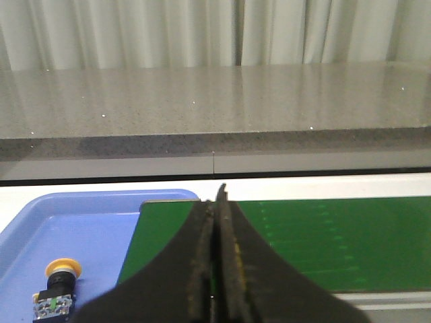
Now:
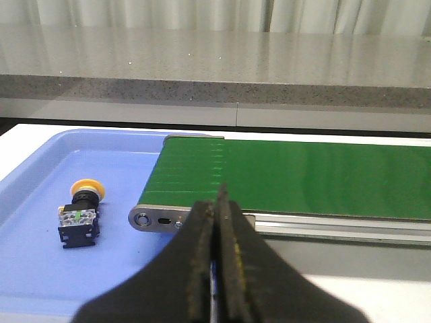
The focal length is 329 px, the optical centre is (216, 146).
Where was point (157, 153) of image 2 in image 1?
[136, 214]
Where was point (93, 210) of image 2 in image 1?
[69, 296]
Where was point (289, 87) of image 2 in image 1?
[262, 134]
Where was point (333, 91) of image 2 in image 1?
[305, 135]
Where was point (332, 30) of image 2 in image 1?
[301, 59]
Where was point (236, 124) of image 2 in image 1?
[214, 171]
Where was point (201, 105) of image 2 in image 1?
[177, 156]
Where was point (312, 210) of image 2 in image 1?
hidden
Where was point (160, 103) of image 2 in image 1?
[136, 156]
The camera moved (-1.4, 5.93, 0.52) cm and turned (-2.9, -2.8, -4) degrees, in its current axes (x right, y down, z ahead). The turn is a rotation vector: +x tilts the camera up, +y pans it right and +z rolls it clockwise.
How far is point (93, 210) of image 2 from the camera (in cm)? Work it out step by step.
Same point in image 1: (69, 296)
Lens distortion: small
With the camera's turn undone = (69, 296) rotated by (2.9, 2.8, 4) degrees = (82, 264)
Disparity in y = 264 - 210 = 54 px
Pixels from centre = 264 - 146 = 118 px
Depth = (focal length · move down - pixels from centre · move ahead) / disparity = (329 · 5.93 - 118 · 0.52) / 54 = (1950.97 - 61.36) / 54 = 1889.61 / 54 = 35.0 cm
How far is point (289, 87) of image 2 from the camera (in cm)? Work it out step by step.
Same point in image 1: (262, 134)
Lens distortion: small
With the camera's turn undone = (262, 134) rotated by (2.9, 2.8, 4) degrees = (280, 121)
Disparity in y = 121 - 87 = 34 px
Pixels from centre = 121 - 146 = -25 px
Depth = (focal length · move down - pixels from centre · move ahead) / disparity = (329 · 5.93 - (-25) · 0.52) / 34 = (1950.97 - (-13)) / 34 = 1963.97 / 34 = 57.8 cm
